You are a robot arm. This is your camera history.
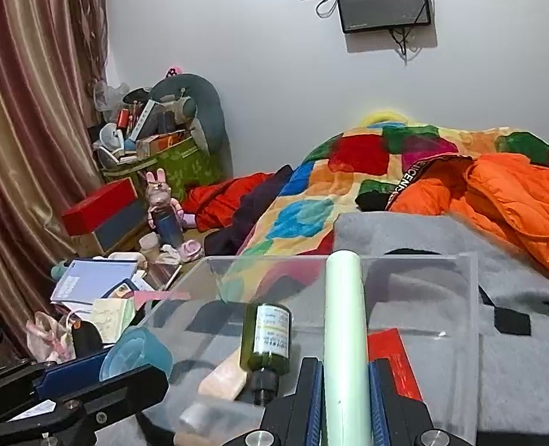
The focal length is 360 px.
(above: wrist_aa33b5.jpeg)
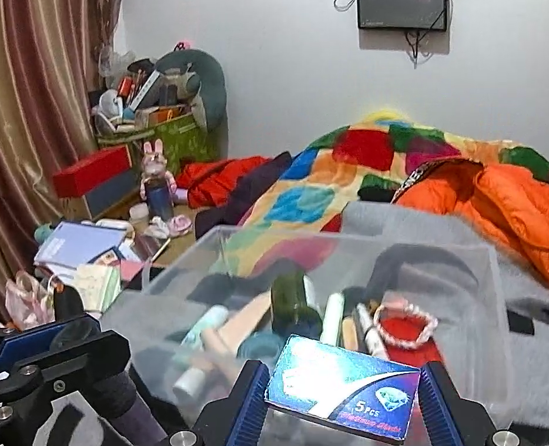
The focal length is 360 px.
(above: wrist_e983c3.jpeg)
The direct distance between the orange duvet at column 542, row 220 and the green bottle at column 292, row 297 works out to 15 in.
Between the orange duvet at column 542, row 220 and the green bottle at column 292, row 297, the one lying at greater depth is the orange duvet.
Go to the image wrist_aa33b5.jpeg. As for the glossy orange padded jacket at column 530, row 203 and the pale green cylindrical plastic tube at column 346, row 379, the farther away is the glossy orange padded jacket.
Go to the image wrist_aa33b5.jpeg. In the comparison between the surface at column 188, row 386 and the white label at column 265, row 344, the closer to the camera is the white label at column 265, row 344.
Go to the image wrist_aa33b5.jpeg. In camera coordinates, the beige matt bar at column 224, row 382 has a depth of 11 in.
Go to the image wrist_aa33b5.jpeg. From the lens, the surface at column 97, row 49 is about 76 in away.
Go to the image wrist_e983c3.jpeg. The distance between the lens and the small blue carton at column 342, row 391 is 4 in.
